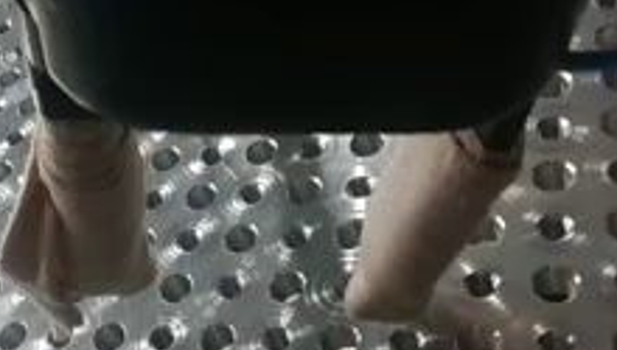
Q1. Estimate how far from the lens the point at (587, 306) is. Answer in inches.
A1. 6.9in.

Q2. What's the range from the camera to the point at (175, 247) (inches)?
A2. 8.4in.

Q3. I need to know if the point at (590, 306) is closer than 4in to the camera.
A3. No.

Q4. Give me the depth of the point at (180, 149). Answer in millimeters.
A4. 236mm.

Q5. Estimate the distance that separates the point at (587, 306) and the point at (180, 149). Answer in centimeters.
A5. 11.4cm.

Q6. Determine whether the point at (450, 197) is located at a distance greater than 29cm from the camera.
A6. No.

